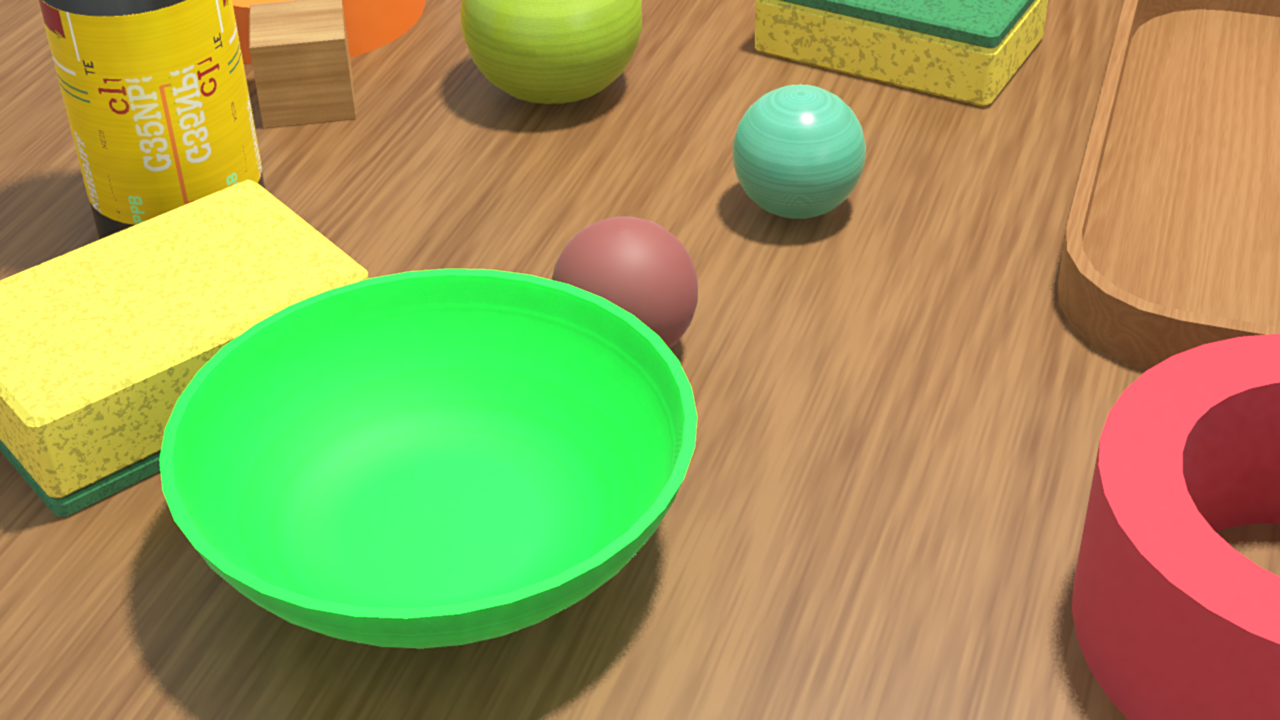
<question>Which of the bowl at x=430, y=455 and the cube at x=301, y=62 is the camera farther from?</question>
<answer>cube</answer>
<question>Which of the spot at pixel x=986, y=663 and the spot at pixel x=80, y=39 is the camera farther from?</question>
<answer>spot at pixel x=80, y=39</answer>
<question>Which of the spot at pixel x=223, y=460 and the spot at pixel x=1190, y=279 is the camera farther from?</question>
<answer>spot at pixel x=1190, y=279</answer>
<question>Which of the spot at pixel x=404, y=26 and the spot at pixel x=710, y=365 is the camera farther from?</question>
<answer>spot at pixel x=404, y=26</answer>
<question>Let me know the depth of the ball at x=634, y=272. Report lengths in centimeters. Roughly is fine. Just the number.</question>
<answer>49</answer>
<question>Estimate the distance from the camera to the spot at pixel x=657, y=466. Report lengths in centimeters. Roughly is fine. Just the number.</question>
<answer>45</answer>
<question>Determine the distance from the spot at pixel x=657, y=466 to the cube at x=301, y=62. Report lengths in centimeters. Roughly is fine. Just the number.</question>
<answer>24</answer>
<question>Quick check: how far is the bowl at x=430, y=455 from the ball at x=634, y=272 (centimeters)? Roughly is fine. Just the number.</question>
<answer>8</answer>
